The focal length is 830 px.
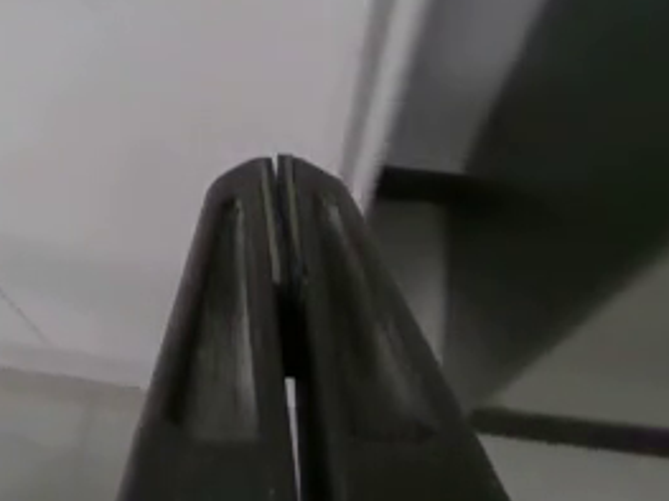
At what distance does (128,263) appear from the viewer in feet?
2.235

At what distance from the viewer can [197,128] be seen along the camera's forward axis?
46.9 cm

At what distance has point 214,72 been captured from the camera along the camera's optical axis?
0.419 meters

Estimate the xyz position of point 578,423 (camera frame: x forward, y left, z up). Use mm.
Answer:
(1036, -282, -203)

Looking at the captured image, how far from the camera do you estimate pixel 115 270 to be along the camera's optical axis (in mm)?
698

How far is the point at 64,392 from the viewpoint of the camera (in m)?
1.060

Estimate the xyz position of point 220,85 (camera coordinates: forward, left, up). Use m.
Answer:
(0.428, 0.060, 0.086)

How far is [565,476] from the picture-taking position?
108.7 centimetres

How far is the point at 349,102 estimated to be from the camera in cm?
43.8

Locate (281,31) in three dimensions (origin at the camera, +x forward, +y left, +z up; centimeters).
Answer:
(38.6, 2.5, 10.2)

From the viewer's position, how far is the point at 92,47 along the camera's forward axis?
15.83 inches

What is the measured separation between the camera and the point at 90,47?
0.402m
